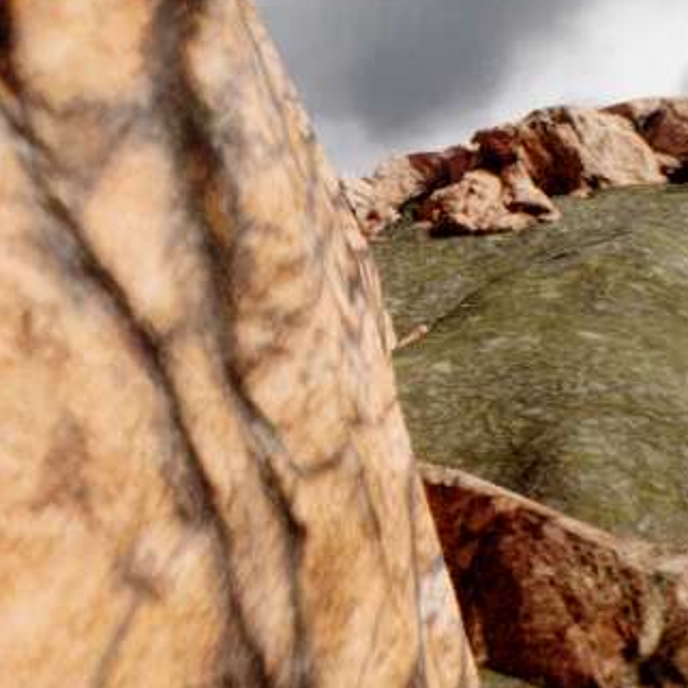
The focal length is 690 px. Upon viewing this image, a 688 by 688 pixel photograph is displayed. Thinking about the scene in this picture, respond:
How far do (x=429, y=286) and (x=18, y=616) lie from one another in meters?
59.4

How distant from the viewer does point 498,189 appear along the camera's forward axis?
78806mm

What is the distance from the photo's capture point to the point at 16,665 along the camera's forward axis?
296 cm

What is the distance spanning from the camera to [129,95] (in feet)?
14.3

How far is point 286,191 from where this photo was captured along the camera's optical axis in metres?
5.70

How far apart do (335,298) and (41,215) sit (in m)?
3.34

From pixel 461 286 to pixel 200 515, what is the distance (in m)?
56.7

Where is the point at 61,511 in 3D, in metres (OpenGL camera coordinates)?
(-1.43, -0.84, -3.25)

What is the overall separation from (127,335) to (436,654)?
6.23m

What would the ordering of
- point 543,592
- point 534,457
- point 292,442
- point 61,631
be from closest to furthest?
point 61,631, point 292,442, point 543,592, point 534,457

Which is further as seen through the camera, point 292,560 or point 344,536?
point 344,536

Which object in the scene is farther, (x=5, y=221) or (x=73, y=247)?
(x=73, y=247)

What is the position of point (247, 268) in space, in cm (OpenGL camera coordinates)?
(-75, 56, -520)

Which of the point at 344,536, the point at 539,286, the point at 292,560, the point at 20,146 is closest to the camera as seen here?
the point at 20,146

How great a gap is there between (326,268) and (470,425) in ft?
56.6

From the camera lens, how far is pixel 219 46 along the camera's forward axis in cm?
503

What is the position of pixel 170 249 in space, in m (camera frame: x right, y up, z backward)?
(-1.20, 0.64, -4.60)

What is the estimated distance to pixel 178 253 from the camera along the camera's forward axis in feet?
15.3

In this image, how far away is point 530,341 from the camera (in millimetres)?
29546

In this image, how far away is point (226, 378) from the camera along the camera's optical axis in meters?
4.91

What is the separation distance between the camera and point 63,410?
341 centimetres

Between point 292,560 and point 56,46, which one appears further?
point 292,560

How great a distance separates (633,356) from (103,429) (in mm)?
26720
